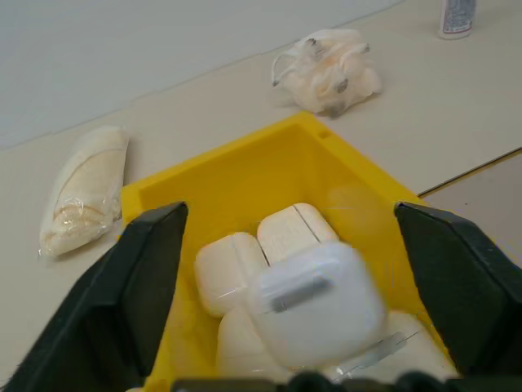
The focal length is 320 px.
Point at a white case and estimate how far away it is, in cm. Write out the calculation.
Pixel: (229, 261)
Opposite edges: (198, 288), (263, 256)
Size in the image = sqrt((263 - 198)^2 + (288 - 256)^2) = 72 px
Physical size ≈ 4.1 cm
Depth = focal length * physical size / size in the image = 320 * 4.1 / 72 = 18.2 cm
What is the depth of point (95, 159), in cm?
30.7
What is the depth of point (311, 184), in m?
0.190
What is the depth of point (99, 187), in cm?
27.9
